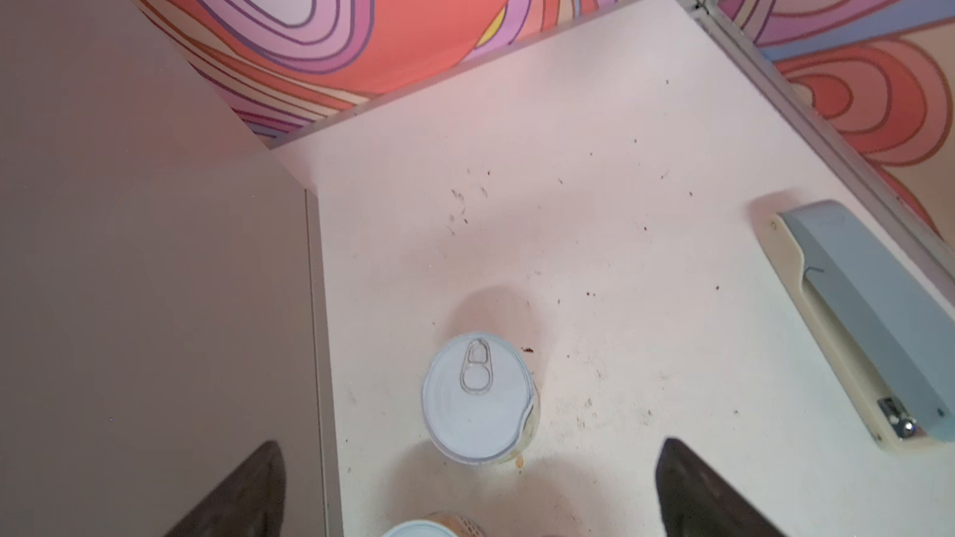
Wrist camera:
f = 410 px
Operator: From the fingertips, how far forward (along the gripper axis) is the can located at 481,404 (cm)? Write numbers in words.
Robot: thirteen centimetres
